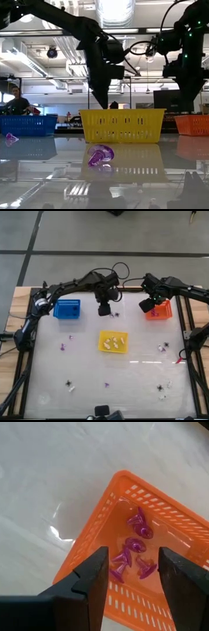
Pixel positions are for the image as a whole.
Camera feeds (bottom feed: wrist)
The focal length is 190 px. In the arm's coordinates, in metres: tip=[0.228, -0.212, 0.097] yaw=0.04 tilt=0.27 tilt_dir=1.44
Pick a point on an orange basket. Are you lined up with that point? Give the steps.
Orange basket: pixel (208, 558)
Spot straight below the gripper: (126, 534)
Gap right in the picture ≈ 0.094 m
Gap up in the picture ≈ -0.029 m
Picture right, in the arm's axes = (cos(yaw), sin(yaw)) = (cos(0.04), sin(0.04)) = (0.999, 0.040)
Picture up, in the arm's axes = (-sin(yaw), cos(yaw)) = (-0.040, 0.999)
Move = gap right × picture right + gap up × picture up = 0.094 × (0.999, 0.040) + (-0.029) × (-0.040, 0.999) = (0.095, -0.025) m
Target = tip + move = (0.228, -0.212) + (0.095, -0.025) = (0.323, -0.237) m
Distance to move = √(0.095² + (-0.025)²) = 0.098 m
Lined up (within 0.02 m)? 0.098 ≥ 0.02, so no
